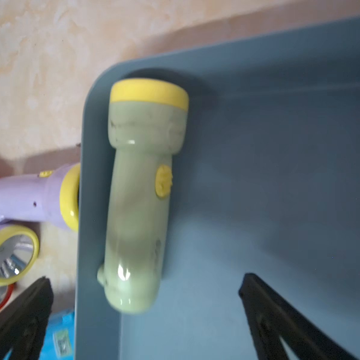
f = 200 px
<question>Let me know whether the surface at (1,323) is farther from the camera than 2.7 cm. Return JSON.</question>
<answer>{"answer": true}</answer>
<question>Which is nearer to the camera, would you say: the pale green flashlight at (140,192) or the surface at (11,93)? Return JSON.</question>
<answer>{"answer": "pale green flashlight at (140,192)"}</answer>
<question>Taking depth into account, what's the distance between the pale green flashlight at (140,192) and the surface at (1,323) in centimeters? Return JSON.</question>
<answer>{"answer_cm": 7.2}</answer>
